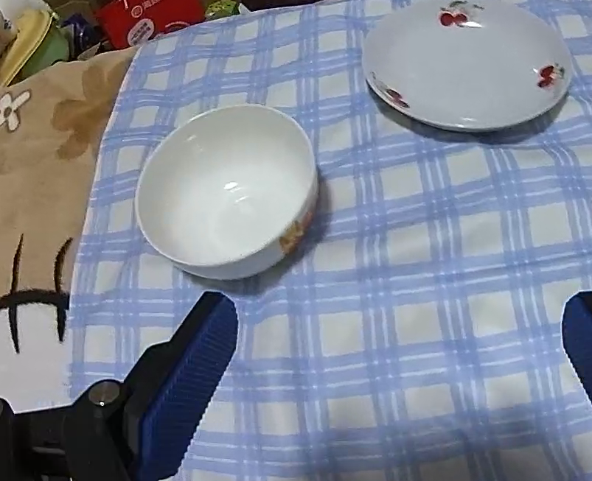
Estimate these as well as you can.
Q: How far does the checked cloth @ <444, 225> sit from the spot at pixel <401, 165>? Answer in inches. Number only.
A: 2.4
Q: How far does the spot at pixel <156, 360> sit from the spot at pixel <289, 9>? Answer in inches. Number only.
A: 18.4
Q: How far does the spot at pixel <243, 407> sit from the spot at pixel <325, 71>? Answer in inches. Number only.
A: 11.7
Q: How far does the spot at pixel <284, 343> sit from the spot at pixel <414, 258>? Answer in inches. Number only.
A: 4.1
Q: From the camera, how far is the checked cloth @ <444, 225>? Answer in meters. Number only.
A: 0.301
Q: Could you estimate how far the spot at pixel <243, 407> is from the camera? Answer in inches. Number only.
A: 11.4
